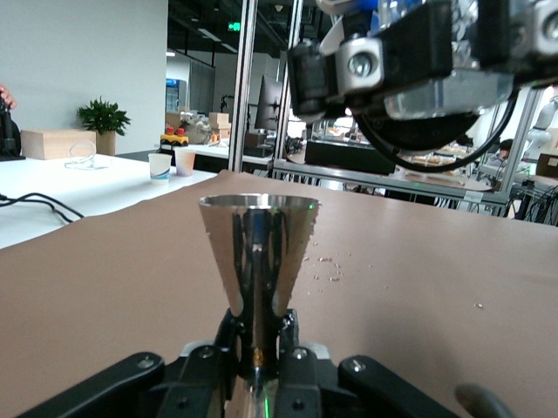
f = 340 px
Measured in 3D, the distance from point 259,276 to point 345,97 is 102mm.
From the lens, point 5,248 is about 480mm away.
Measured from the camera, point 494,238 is 850mm away.
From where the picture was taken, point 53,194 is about 781mm away.
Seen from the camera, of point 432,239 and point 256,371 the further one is point 432,239.
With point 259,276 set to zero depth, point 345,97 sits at 53mm.
